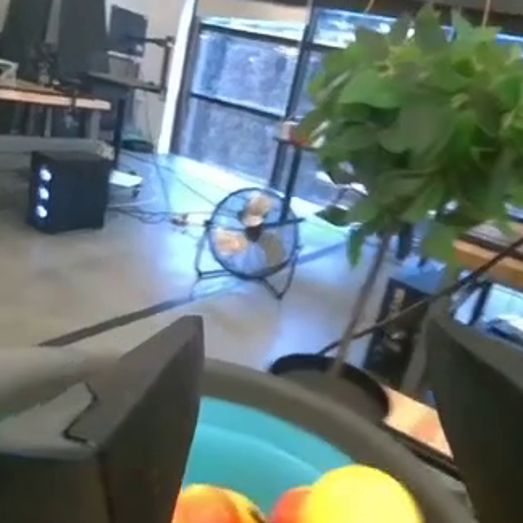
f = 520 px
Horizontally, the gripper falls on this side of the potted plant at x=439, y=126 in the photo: left
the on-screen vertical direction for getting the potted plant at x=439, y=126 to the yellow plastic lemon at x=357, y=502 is down
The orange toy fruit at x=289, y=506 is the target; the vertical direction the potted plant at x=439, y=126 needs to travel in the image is down.
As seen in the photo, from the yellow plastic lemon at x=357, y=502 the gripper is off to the left.
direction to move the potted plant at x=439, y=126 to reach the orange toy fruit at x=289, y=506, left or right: left
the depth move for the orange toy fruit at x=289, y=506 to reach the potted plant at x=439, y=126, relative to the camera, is farther
